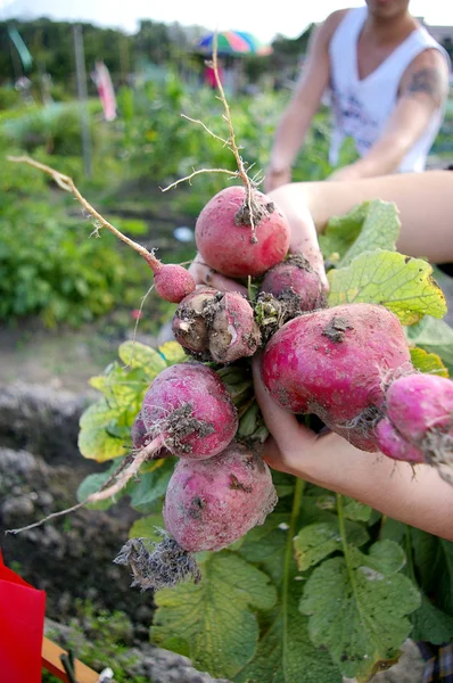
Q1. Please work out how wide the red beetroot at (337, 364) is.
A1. 3 in.

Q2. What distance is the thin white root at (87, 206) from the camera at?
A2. 19 in.

